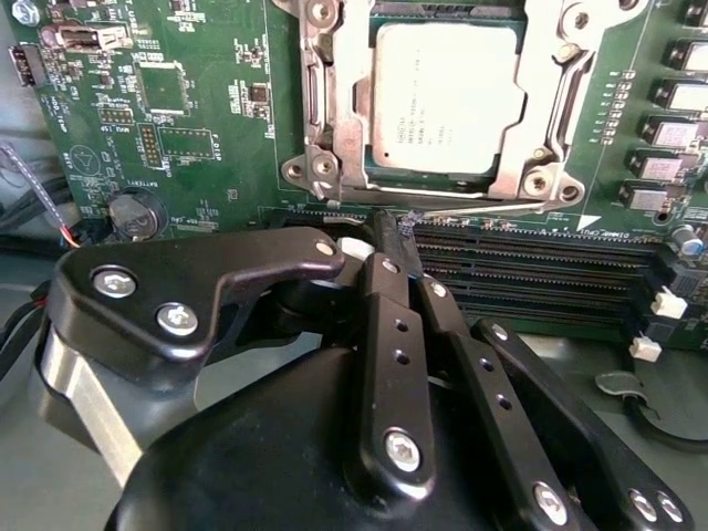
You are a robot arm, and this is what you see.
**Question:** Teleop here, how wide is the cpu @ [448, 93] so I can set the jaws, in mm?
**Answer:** Around 44mm across.

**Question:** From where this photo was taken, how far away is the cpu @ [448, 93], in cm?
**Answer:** 12.8cm from the camera.

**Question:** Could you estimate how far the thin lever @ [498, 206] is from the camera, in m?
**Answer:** Its depth is about 0.146m.

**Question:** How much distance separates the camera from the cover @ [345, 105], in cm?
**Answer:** 13.5cm.

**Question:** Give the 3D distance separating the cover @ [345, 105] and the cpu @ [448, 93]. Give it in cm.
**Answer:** About 3.1cm apart.

